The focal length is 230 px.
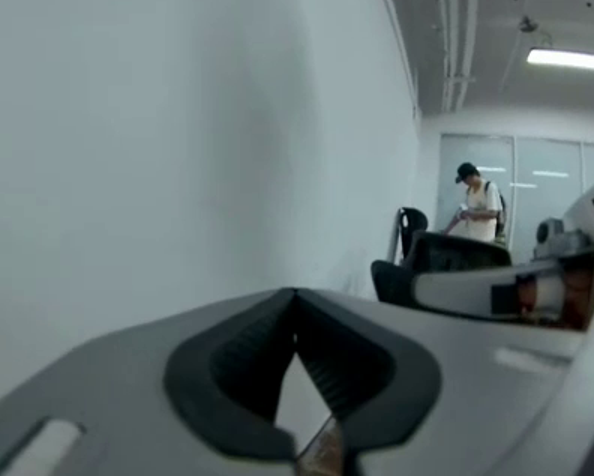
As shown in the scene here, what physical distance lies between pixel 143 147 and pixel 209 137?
73 millimetres

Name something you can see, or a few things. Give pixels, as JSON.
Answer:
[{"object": "person", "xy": [480, 201]}]

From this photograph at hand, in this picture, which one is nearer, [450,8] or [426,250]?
[426,250]

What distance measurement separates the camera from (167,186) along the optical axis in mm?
183

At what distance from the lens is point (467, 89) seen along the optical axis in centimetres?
246.0

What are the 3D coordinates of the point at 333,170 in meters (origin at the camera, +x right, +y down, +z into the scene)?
(0.087, -0.154, 0.504)

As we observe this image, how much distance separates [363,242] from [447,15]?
1981 mm

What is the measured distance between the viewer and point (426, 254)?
662 millimetres

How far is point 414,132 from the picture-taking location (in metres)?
2.107

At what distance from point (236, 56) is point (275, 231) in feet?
0.833

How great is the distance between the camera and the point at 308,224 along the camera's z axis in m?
0.453

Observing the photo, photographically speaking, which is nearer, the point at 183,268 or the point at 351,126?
the point at 183,268

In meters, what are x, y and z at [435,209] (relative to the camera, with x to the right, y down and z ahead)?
(1.925, -0.318, 2.887)

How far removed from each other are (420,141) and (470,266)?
3.105 metres

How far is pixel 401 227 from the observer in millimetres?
1613

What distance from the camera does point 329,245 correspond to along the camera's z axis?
22.81 inches

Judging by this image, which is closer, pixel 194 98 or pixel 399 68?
pixel 194 98

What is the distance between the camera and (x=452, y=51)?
1.462m
